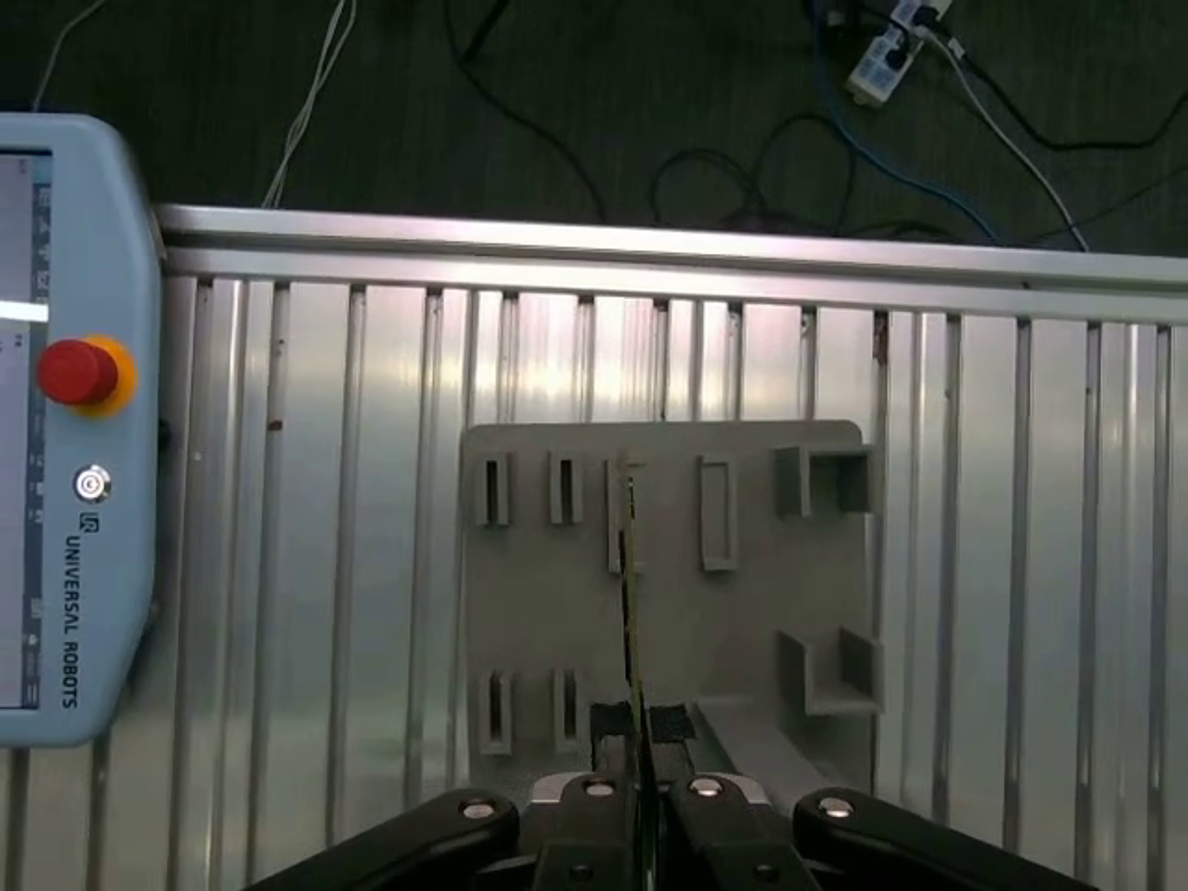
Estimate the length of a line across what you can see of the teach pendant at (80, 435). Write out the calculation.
Physical size ~ 29.2 cm
Edge pixels: (80, 116), (80, 743)
Apparent size = 743 - 116 = 627 px
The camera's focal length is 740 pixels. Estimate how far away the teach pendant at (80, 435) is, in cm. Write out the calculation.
Depth = focal length * physical size / apparent size = 740 * 29.2 / 627 = 34.5 cm
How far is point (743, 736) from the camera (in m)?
0.327
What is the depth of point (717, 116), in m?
1.249
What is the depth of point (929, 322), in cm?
39.6
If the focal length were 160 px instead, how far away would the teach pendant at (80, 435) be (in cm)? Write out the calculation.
Depth = focal length * physical size / apparent size = 160 * 29.2 / 627 = 7.5 cm
